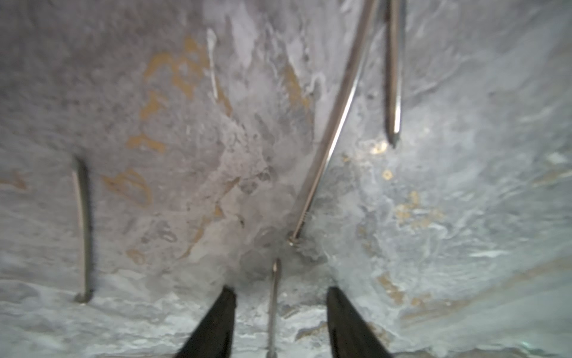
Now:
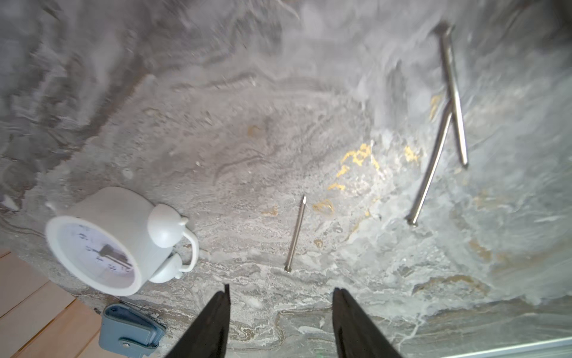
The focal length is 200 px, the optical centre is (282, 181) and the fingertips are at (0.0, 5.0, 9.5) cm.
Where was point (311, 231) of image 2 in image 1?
[117, 234]
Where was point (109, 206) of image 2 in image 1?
out of view
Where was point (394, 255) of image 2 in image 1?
[269, 287]
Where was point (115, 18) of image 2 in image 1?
out of view
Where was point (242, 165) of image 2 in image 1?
out of view
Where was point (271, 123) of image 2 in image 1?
out of view
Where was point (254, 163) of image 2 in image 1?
out of view
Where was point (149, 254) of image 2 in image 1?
out of view
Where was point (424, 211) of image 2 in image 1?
[318, 220]
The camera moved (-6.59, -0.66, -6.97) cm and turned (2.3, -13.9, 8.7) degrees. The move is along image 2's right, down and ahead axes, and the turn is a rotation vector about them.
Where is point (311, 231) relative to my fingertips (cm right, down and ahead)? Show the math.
In image 1: (117, 234)
Lens distortion: small
Without the rotation = (117, 234) rotated by (-2.3, 13.9, -8.7) degrees = (193, 252)
Parallax in x = 193 - 311 = -118 px
Pixels from centre = 193 - 282 = -89 px
Depth = (focal length * move right - pixels from centre * move ahead) / parallax = (200 * (-6.59) - (-89) * (-6.97)) / (-118) = (-1318 - 620.33) / (-118) = -1938.33 / (-118) = 16.4 cm
Right of the camera ≈ 2.4 cm
Down from the camera ≈ 3.9 cm
From the fingertips = (right, down, depth) - fingertips = (2.4, 3.9, 16.4) - (0.0, 5.0, 9.5) = (2.4, -1.1, 6.9) cm
Would the fingertips close on that exact spot? no
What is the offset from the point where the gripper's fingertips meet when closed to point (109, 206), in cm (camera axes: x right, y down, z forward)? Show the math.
In image 1: out of view, so can't triangulate
Estimated depth ≈ 16.0 cm
Right of the camera = (x - centre x) * depth / focal length = (109 - 282) * 16.0 / 200 = -13.8 cm
Down from the camera = (y - centre y) * depth / focal length = (206 - 181) * 16.0 / 200 = 2.0 cm
From the fingertips = (right, down, depth) - fingertips = (-13.8, 2.0, 16.0) - (0.0, 5.0, 9.5) = (-13.8, -3.0, 6.5) cm
Would the fingertips close on that exact spot? no
